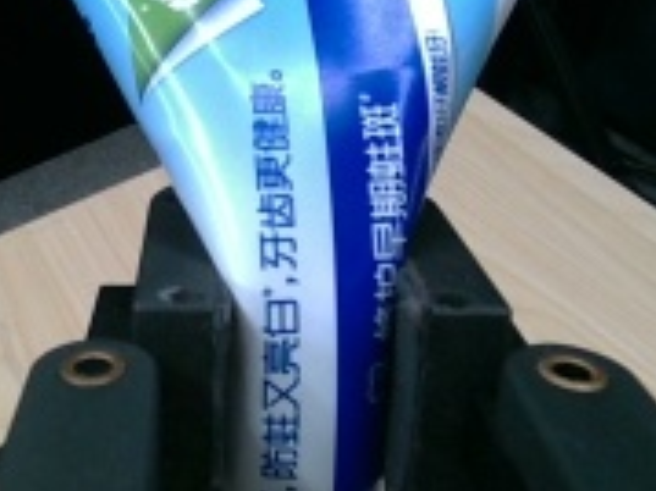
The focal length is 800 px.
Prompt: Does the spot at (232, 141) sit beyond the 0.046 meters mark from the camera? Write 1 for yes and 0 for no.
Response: 1

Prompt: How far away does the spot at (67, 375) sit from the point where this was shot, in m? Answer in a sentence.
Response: It's roughly 0.067 meters from the lens.

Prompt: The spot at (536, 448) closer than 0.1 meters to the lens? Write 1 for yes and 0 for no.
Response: 1

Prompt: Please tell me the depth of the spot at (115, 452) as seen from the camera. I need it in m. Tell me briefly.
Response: Roughly 0.059 meters.

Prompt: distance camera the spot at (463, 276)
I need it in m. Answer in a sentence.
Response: It's about 0.083 meters away.

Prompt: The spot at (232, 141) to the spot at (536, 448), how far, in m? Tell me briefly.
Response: Estimated: 0.039 meters.

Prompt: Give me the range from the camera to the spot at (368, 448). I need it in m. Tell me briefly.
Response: Roughly 0.087 meters.

